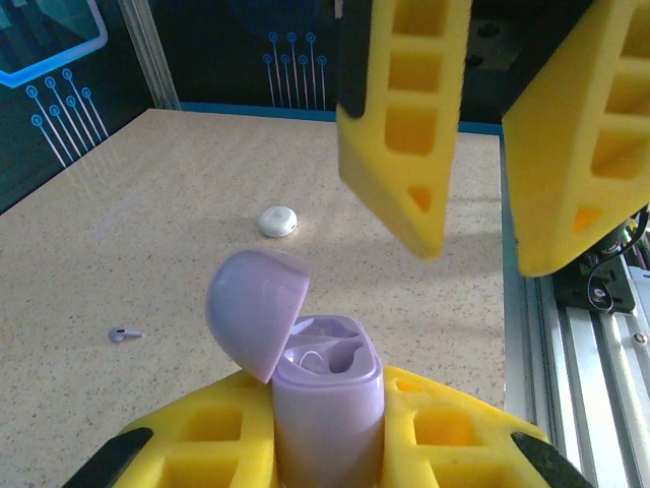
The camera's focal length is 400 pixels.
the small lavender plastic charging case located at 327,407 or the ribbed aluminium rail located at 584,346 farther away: ribbed aluminium rail
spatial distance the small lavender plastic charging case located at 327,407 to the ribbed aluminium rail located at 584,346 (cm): 40
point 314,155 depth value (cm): 65
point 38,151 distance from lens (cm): 63
